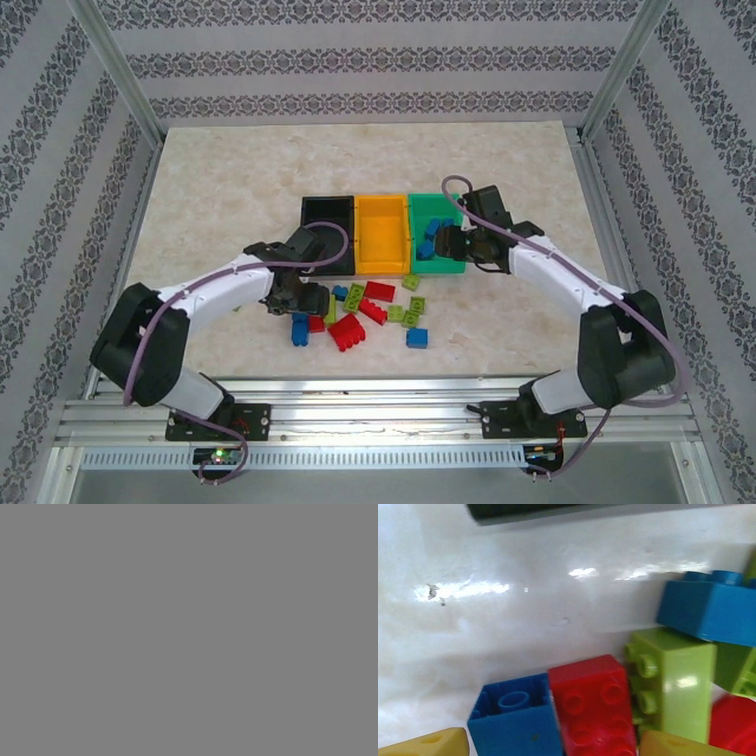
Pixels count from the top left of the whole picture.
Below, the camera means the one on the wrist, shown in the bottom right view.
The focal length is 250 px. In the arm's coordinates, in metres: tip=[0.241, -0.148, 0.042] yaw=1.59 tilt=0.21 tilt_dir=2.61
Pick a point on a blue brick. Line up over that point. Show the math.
Blue brick: at (522, 744)
Where the gripper would land: (554, 741)
Error right in the image ≈ -0.012 m
Error up in the image ≈ 0.000 m
Image right, in the arm's axes = (cos(yaw), sin(yaw)) = (cos(1.59), sin(1.59)) = (-0.019, 1.000)
Image up, in the arm's axes = (-sin(yaw), cos(yaw)) = (-1.000, -0.019)
Move = error right · image right + error up · image up = -0.012 · (-0.019, 1.000) + 0.000 · (-1.000, -0.019) = (0.000, -0.012) m
Target = tip + move = (0.241, -0.148) + (0.000, -0.012) = (0.241, -0.160) m
Distance to move = √(0.000² + (-0.012)²) = 0.012 m
Lined up to begin with (within 0.02 m)? 0.012 < 0.02, so yes
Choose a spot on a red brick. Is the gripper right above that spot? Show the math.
Red brick: at (597, 718)
Where the gripper would land: (554, 741)
Error right in the image ≈ 0.020 m
Error up in the image ≈ 0.003 m
Image right, in the arm's axes = (cos(yaw), sin(yaw)) = (cos(1.59), sin(1.59)) = (-0.019, 1.000)
Image up, in the arm's axes = (-sin(yaw), cos(yaw)) = (-1.000, -0.019)
Move = error right · image right + error up · image up = 0.020 · (-0.019, 1.000) + 0.003 · (-1.000, -0.019) = (-0.003, 0.020) m
Target = tip + move = (0.241, -0.148) + (-0.003, 0.020) = (0.238, -0.128) m
Distance to move = √((-0.003)² + 0.020²) = 0.02022 m
Lined up (within 0.02 m)? 0.02022 ≥ 0.02, so no
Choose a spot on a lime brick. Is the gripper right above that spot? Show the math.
Lime brick: at (675, 681)
Where the gripper would land: (554, 741)
Error right in the image ≈ 0.044 m
Error up in the image ≈ 0.024 m
Image right, in the arm's axes = (cos(yaw), sin(yaw)) = (cos(1.59), sin(1.59)) = (-0.019, 1.000)
Image up, in the arm's axes = (-sin(yaw), cos(yaw)) = (-1.000, -0.019)
Move = error right · image right + error up · image up = 0.044 · (-0.019, 1.000) + 0.024 · (-1.000, -0.019) = (-0.025, 0.044) m
Target = tip + move = (0.241, -0.148) + (-0.025, 0.044) = (0.216, -0.104) m
Distance to move = √((-0.025)² + 0.044²) = 0.051 m
Lined up (within 0.02 m)? 0.051 ≥ 0.02, so no
